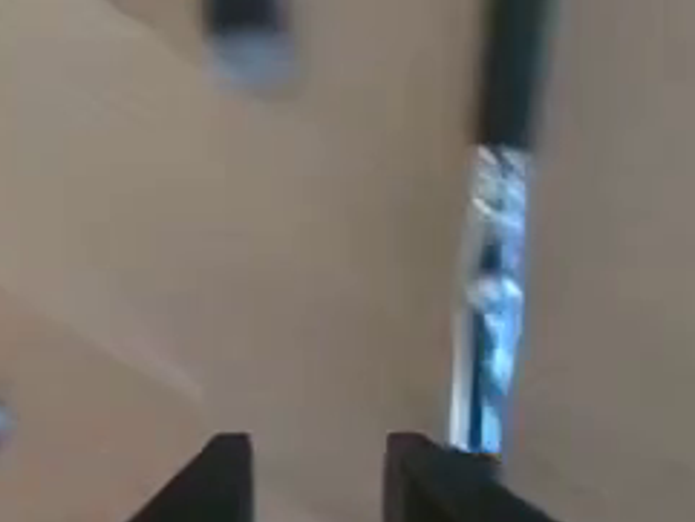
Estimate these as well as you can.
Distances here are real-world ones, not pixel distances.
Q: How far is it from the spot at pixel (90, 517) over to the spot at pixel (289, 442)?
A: 3.5 centimetres
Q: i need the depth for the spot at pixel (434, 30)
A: 12.9 centimetres
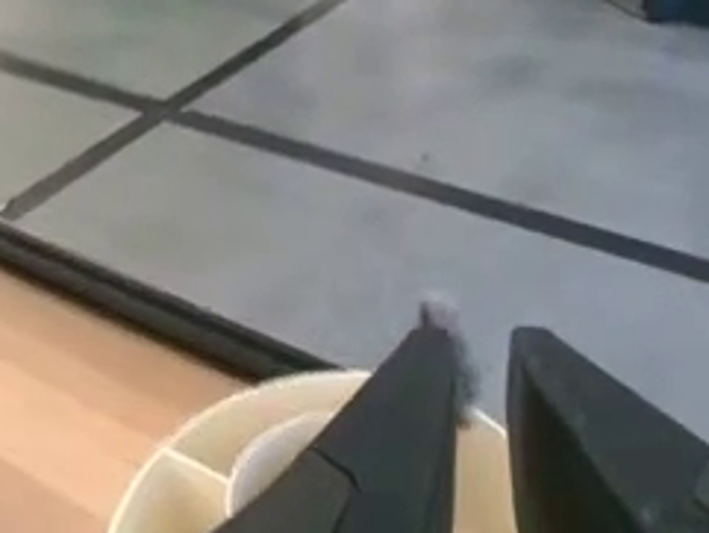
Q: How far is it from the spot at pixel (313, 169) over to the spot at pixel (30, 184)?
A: 66.2 centimetres
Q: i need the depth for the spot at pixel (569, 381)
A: 8.8 centimetres
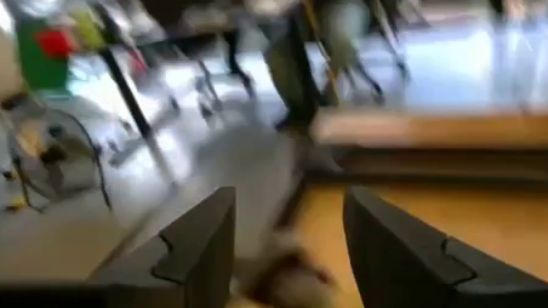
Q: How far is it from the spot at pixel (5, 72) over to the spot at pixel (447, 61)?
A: 425.7 centimetres
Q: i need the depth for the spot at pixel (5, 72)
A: 400.9 centimetres
